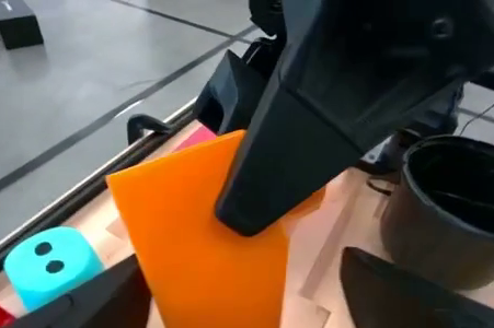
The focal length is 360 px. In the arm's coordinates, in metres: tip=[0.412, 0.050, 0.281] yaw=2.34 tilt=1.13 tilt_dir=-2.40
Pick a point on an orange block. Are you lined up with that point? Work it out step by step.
Orange block: pixel (214, 271)
Going straight down, the gripper lands at: (251, 261)
Error right in the picture ≈ -0.013 m
Error up in the picture ≈ -0.013 m
Picture right, in the arm's axes = (cos(yaw), sin(yaw)) = (cos(2.34), sin(2.34)) = (-0.696, 0.718)
Picture up, in the arm's axes = (-sin(yaw), cos(yaw)) = (-0.718, -0.696)
Move = error right × picture right + error up × picture up = -0.013 × (-0.696, 0.718) + (-0.013) × (-0.718, -0.696) = (0.018, 0.000) m
New position = tip + move = (0.412, 0.050) + (0.018, 0.000) = (0.430, 0.050) m
Length of the move = √(0.018² + 0.000²) = 0.018 m
Lined up (within 0.02 m)? 0.018 < 0.02, so yes
